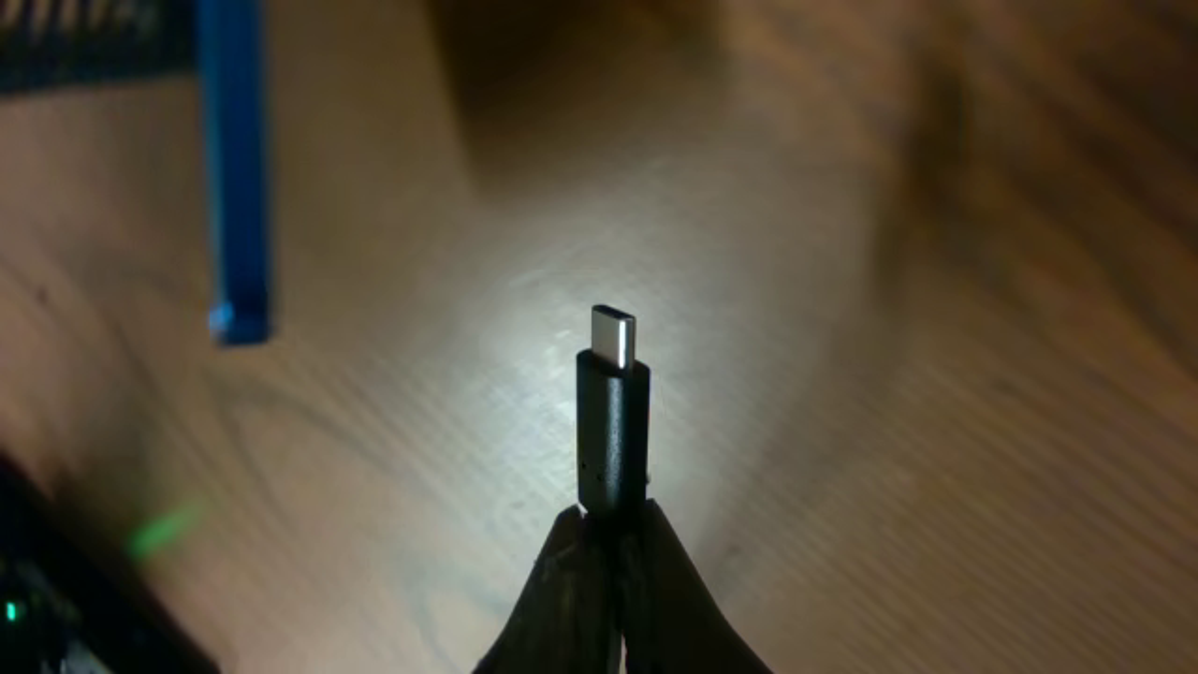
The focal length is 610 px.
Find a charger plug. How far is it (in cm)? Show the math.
Pixel: (613, 422)
Edge pixels: (613, 309), (613, 517)
Span in pixels = 517 - 309 = 208 px
Actual span: about 2.9 cm
Distance from the camera = focal length * actual span / span in pixels = 610 * 2.9 / 208 = 8.5 cm
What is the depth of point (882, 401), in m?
0.170
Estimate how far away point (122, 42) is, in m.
0.138
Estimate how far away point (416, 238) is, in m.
0.210
